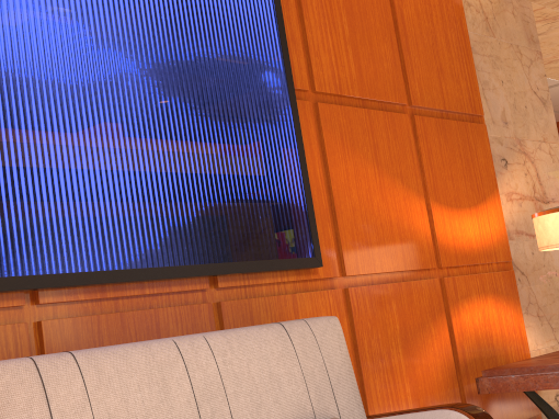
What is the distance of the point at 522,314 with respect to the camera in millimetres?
5286

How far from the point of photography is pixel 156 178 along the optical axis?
10.7 feet

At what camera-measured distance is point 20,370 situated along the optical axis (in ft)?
8.09

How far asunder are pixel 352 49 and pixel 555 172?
2.18m

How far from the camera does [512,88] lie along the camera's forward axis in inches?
232

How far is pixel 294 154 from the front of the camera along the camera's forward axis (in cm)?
390

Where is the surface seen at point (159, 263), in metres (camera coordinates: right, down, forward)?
(-0.40, 0.18, 3.19)

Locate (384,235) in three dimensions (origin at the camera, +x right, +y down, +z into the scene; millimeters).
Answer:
(462, 113, 4392)

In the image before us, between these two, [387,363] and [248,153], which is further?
[387,363]

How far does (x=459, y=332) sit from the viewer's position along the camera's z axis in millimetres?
4741

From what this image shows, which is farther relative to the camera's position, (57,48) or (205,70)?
(205,70)

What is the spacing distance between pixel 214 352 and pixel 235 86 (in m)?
1.13

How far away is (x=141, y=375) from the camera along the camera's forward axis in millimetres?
2749

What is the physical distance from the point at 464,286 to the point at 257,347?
1.95 m

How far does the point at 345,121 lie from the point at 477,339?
1.33 metres

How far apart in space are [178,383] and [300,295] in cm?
108

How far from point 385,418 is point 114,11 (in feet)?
5.55

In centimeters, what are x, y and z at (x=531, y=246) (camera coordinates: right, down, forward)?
(141, 20, 565)

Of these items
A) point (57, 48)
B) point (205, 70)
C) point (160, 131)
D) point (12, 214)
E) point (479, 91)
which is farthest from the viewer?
point (479, 91)

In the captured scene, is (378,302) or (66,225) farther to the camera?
(378,302)

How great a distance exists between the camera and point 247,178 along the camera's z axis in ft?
11.9

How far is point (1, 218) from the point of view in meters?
2.73

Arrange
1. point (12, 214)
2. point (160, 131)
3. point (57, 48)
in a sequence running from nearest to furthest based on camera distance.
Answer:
point (12, 214), point (57, 48), point (160, 131)
